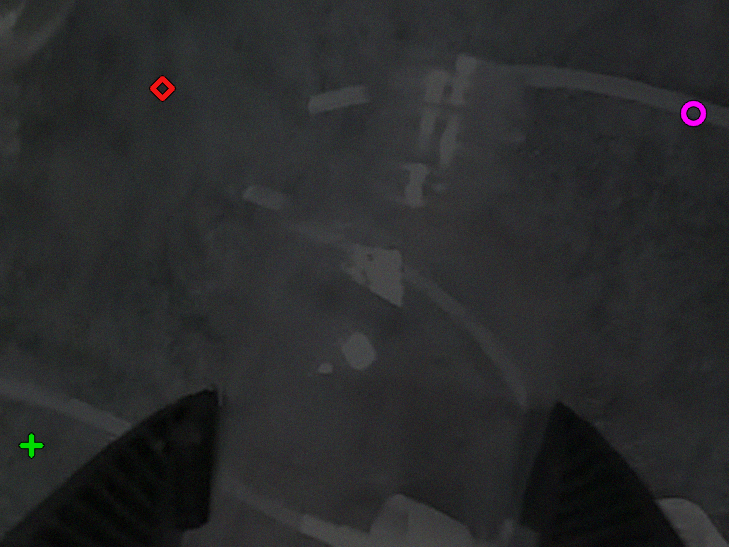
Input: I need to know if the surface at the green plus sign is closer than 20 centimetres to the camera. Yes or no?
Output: Yes
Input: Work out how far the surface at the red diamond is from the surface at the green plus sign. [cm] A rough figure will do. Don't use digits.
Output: Eight centimetres
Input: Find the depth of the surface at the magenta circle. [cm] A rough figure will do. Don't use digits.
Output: Sixteen centimetres
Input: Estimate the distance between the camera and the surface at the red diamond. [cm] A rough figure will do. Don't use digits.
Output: Fifteen centimetres
